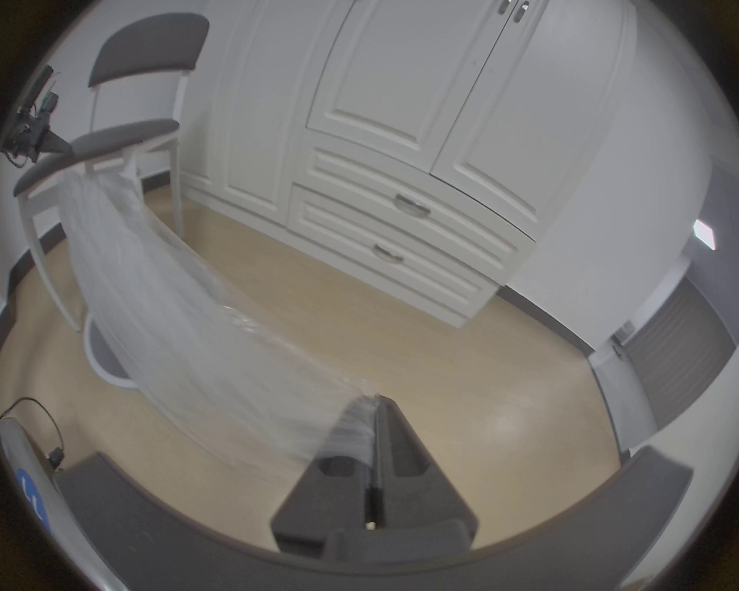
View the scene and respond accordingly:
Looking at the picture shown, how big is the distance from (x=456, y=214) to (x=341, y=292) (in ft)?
1.469

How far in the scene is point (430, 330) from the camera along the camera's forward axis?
71.8cm

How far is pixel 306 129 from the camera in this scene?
1.569 ft

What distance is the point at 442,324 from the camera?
2.521ft

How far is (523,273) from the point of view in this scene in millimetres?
1056

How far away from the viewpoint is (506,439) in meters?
0.474

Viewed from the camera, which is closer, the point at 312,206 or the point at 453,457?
the point at 453,457

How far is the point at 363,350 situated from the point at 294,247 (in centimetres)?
50.7

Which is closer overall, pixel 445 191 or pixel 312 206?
pixel 445 191

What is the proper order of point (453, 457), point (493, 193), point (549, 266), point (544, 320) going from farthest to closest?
point (544, 320), point (549, 266), point (493, 193), point (453, 457)

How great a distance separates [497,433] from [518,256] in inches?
22.06

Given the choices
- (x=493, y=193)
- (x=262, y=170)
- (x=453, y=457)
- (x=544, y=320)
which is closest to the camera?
(x=453, y=457)

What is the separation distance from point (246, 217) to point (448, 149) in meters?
0.804

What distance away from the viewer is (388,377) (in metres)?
0.524

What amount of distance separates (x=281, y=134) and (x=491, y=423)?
3.737 feet

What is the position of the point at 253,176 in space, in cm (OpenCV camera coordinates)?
(-43.4, -44.7, 61.0)

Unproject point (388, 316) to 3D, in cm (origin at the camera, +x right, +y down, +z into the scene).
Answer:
(6.7, 7.1, 69.4)

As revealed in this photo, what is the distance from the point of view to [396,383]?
0.516m

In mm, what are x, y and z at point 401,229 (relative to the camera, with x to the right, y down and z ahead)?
(97, -206, 594)

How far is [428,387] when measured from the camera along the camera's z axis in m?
0.540

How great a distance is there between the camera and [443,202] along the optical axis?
51.3 centimetres

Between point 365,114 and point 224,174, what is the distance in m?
0.618

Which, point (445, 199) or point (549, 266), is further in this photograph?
point (549, 266)
